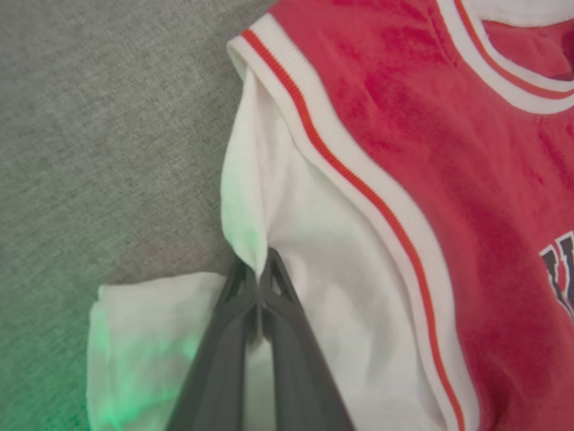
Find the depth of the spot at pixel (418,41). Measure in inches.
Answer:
Estimated at 4.6 in.
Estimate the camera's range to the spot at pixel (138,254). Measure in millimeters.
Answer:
Looks like 86 mm.
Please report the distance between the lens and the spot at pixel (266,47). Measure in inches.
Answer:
The depth is 3.9 in.
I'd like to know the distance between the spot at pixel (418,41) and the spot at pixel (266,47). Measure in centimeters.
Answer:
Straight line: 6.3 cm.
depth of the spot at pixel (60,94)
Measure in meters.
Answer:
0.078 m, roughly.
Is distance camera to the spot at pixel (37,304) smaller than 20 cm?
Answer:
Yes.
